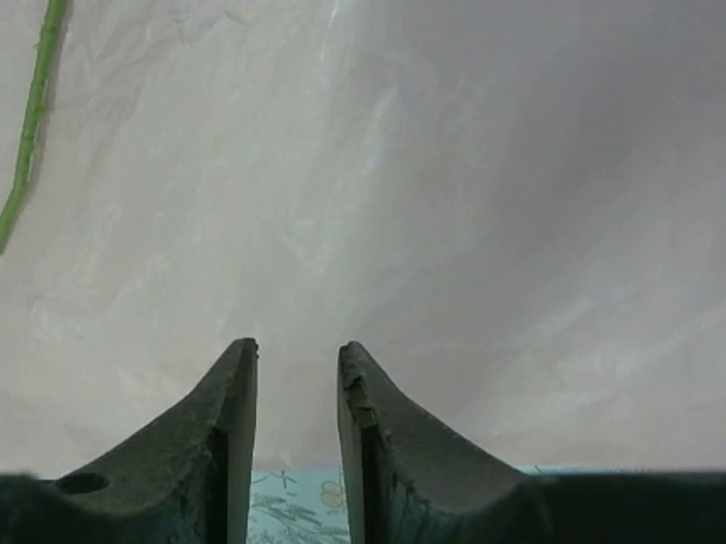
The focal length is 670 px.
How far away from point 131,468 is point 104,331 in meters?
0.24

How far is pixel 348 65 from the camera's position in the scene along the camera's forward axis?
0.678 ft

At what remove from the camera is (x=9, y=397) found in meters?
0.35

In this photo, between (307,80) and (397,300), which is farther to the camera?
(397,300)

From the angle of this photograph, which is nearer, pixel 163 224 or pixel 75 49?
pixel 75 49

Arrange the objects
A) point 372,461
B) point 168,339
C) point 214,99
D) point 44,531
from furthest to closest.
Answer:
point 168,339
point 214,99
point 372,461
point 44,531

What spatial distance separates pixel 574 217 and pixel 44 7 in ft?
0.63

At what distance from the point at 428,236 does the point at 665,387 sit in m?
0.10

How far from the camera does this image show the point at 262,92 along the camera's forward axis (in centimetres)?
21.9

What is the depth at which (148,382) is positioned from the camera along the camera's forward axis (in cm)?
31.1

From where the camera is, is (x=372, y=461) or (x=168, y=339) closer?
(x=372, y=461)

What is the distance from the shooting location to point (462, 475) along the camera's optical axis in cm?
7.7

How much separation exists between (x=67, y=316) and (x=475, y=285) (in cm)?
19.2

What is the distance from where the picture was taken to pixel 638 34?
18.2 centimetres

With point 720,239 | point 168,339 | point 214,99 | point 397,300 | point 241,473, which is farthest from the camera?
point 168,339

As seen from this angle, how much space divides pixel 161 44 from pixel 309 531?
9.50 inches

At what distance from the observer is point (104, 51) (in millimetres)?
226

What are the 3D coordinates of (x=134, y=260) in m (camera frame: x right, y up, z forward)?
(-0.096, 0.005, 0.273)

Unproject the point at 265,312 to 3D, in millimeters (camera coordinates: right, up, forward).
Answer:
(-40, -16, 268)

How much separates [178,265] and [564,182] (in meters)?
0.15

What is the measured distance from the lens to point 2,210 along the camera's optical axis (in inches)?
11.03

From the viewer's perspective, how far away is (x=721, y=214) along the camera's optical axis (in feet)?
0.66

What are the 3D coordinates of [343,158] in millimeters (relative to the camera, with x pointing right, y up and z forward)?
(-7, 38, 223)
